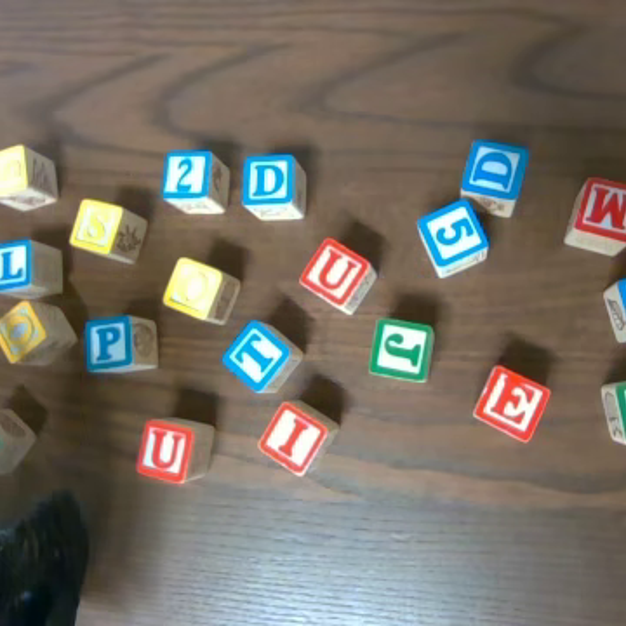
Question: Starting your eye at the yellow-faced cube at [202, 293] in the image and moving it to the light-wood cube at [35, 336], does your gaze move right or left?
Answer: left

Question: If the yellow-faced cube at [202, 293] slid into the light-wood cube at [35, 336], which way would the light-wood cube at [35, 336] get knocked from the camera's view, right or left?
Answer: left

Question: Is the right half of the image free of the red-lettered cube at [510, 407]?
Answer: no

